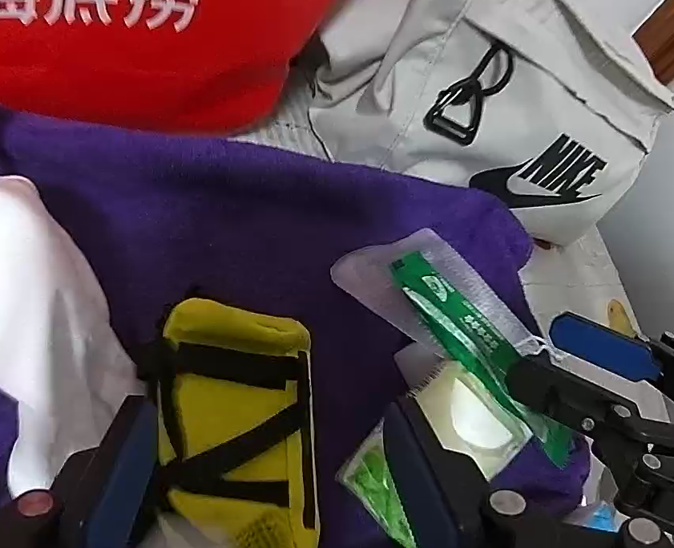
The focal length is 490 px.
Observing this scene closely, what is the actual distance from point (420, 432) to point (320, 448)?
0.404ft

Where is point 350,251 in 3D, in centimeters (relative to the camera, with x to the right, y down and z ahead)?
(0.8, -1.2, 27.0)

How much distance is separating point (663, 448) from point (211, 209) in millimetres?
220

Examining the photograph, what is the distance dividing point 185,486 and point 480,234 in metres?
0.234

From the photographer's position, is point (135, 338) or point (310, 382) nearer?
point (135, 338)

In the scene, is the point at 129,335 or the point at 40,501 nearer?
the point at 40,501

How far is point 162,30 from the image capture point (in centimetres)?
17.9

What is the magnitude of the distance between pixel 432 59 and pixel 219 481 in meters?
0.230

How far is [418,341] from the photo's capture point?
237 millimetres

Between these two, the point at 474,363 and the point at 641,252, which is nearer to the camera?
the point at 474,363

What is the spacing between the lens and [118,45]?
0.577 feet

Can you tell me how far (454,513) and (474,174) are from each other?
259 mm

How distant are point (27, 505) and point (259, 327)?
4.80 inches

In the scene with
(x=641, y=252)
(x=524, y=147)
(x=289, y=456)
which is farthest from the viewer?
(x=641, y=252)

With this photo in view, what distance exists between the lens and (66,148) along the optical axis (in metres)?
0.180

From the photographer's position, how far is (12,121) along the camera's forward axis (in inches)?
6.49

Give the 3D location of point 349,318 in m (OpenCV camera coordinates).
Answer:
(0.007, 0.023, 0.253)

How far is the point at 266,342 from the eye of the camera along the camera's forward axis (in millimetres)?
187

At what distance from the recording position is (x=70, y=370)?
0.429ft

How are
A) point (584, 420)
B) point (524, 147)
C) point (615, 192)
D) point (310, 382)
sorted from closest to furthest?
point (584, 420) → point (310, 382) → point (524, 147) → point (615, 192)

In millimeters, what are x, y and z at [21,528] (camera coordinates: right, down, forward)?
(-49, 41, 59)

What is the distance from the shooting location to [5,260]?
122 millimetres

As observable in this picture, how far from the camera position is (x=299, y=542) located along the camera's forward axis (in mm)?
167
